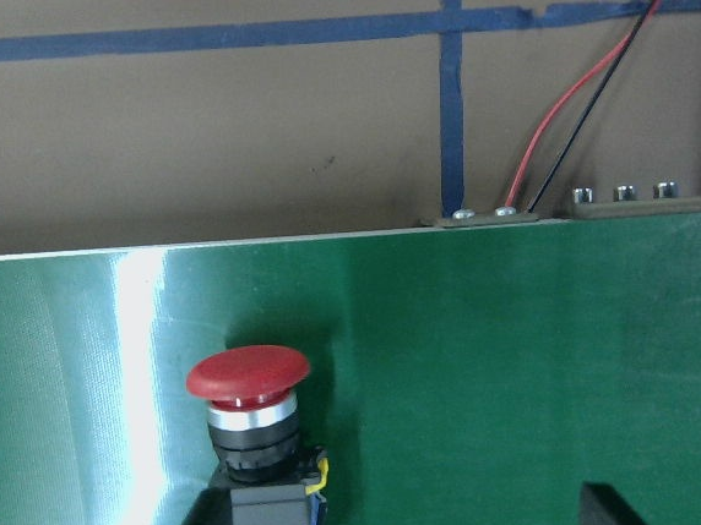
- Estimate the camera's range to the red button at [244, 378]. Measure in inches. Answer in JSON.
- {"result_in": 7.0}
